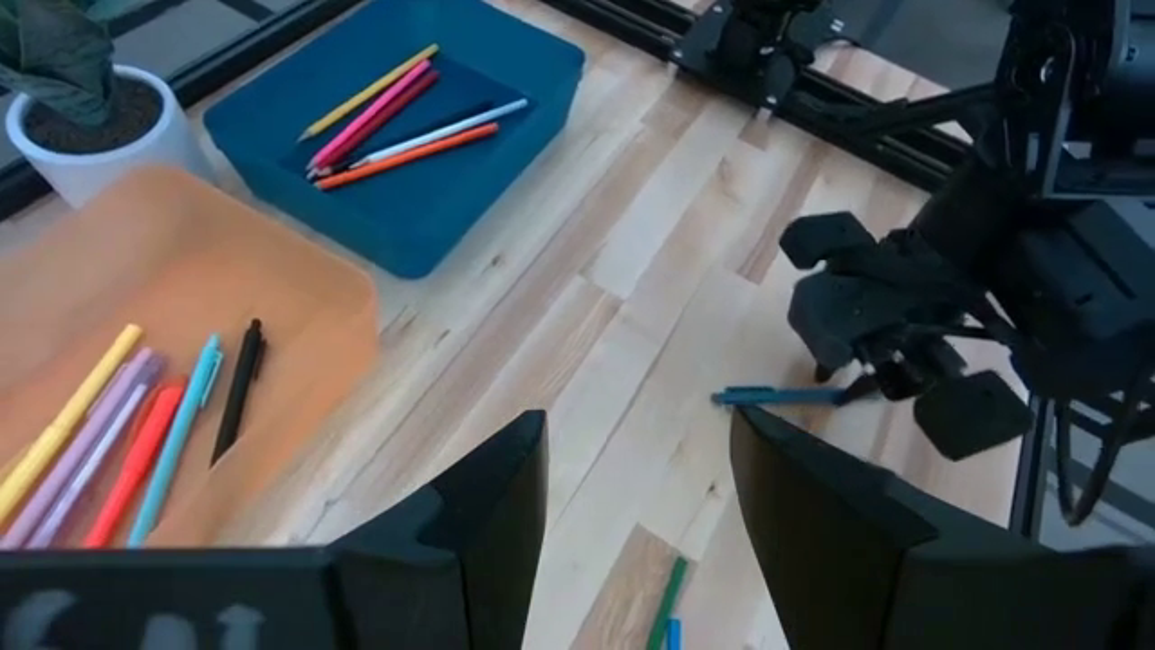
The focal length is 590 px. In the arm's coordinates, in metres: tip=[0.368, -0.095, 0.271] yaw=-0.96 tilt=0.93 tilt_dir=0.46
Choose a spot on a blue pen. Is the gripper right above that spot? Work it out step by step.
Blue pen: at (206, 369)
Going straight down, the gripper lands at: (507, 615)
Gap right in the picture ~ -0.204 m
Gap up in the picture ~ 0.137 m
Picture right, in the arm's axes = (cos(yaw), sin(yaw)) = (cos(-0.96), sin(-0.96)) = (0.574, -0.819)
Picture up, in the arm's axes = (-sin(yaw), cos(yaw)) = (0.819, 0.574)
Move = gap right * picture right + gap up * picture up = -0.204 * (0.574, -0.819) + 0.137 * (0.819, 0.574) = (-0.005, 0.246) m
Goal = tip + move = (0.368, -0.095) + (-0.005, 0.246) = (0.363, 0.151) m
Distance to move = sqrt((-0.005)**2 + 0.246**2) = 0.246 m
Lined up (within 0.02 m)? 0.246 >= 0.02, so no
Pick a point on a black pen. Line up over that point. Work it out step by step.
Black pen: at (255, 342)
Going straight down, the gripper lands at: (507, 615)
Gap right in the picture ~ -0.181 m
Gap up in the picture ~ 0.160 m
Picture right, in the arm's axes = (cos(yaw), sin(yaw)) = (cos(-0.96), sin(-0.96)) = (0.574, -0.819)
Picture up, in the arm's axes = (-sin(yaw), cos(yaw)) = (0.819, 0.574)
Move = gap right * picture right + gap up * picture up = -0.181 * (0.574, -0.819) + 0.160 * (0.819, 0.574) = (0.027, 0.240) m
Goal = tip + move = (0.368, -0.095) + (0.027, 0.240) = (0.395, 0.145) m
Distance to move = sqrt(0.027**2 + 0.240**2) = 0.242 m
Already lined up (within 0.02 m)? 0.242 >= 0.02, so no
